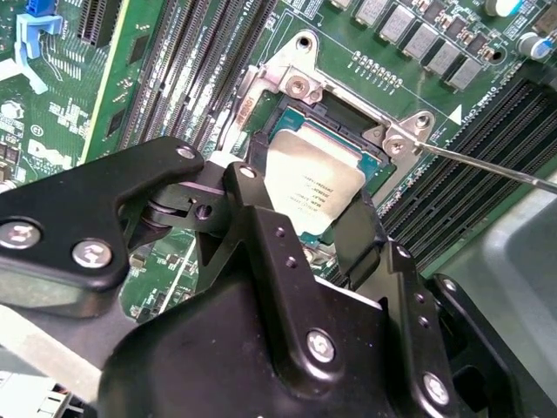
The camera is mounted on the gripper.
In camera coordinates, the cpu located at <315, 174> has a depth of 6 inches.
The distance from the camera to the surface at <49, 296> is 2 inches.
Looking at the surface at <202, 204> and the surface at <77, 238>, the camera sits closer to the surface at <77, 238>.
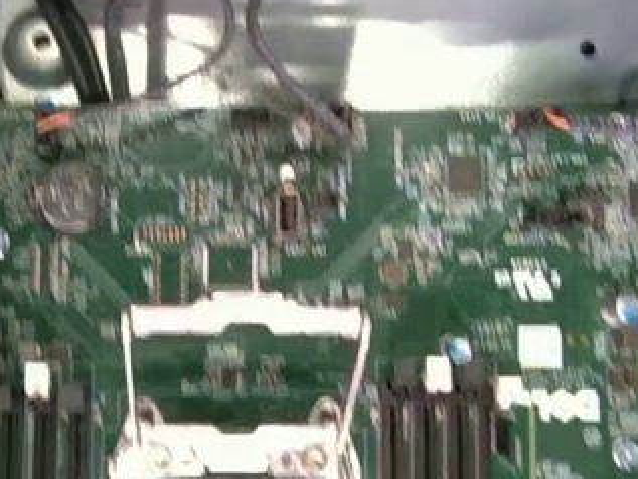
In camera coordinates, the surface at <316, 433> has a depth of 9 inches.
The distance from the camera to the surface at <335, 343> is 10 inches.
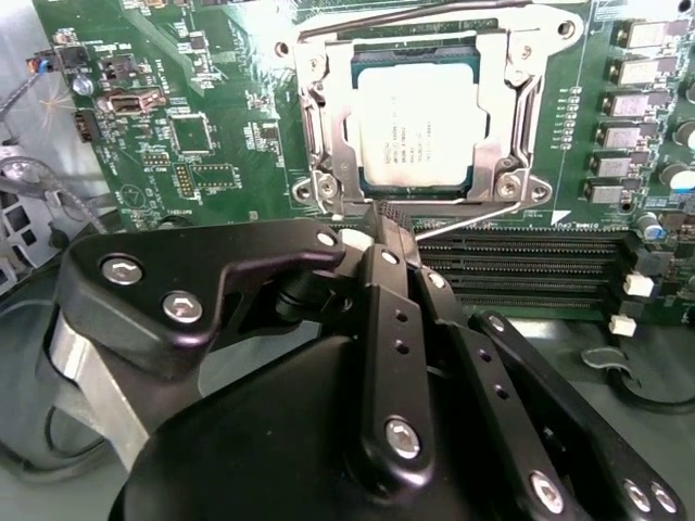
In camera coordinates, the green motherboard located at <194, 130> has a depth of 7 inches.
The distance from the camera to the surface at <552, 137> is 6 inches.
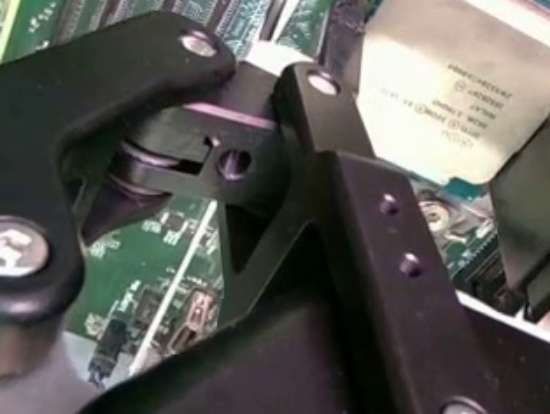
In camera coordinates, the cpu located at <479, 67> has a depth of 5 inches.
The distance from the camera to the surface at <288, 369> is 3 inches.
